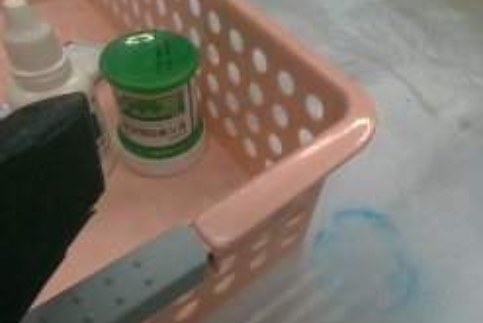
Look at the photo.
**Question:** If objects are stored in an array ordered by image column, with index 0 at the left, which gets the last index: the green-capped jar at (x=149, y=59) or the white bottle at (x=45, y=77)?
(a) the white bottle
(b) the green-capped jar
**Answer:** b

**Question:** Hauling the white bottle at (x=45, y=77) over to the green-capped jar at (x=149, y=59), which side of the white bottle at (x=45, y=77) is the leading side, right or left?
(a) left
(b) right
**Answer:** b

